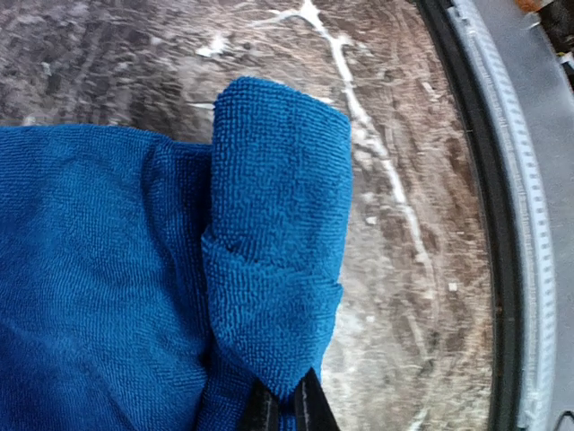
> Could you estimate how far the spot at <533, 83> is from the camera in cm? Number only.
27.5
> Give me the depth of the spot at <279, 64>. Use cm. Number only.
14.4
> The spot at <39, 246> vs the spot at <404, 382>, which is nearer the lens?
spot at <39, 246>
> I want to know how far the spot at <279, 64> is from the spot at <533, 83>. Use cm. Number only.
36.4
